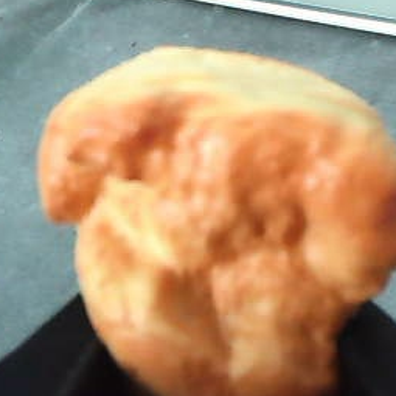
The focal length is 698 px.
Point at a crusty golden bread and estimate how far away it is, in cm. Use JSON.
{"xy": [233, 235], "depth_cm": 7.9}
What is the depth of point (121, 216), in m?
0.08
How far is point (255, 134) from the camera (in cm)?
8.1
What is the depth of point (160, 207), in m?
0.08
